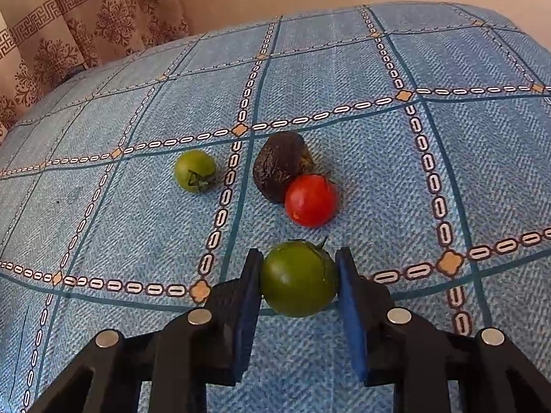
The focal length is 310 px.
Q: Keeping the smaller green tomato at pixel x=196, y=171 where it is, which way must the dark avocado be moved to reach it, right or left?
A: Left
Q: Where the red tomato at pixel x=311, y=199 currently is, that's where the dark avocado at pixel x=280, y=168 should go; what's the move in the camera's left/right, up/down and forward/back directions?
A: Right by 16 mm; down by 16 mm; back by 6 mm
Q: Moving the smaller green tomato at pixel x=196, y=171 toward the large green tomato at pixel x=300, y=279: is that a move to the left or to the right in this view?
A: Right
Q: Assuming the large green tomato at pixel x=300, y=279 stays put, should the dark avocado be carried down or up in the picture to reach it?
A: Down
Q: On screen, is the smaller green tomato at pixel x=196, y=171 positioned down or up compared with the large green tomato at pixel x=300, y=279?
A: Up
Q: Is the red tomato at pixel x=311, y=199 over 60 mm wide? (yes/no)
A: No
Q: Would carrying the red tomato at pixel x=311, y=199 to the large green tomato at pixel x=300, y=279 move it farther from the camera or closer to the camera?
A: Closer
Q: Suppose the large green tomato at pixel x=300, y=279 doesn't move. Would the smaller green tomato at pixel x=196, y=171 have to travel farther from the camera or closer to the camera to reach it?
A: Closer
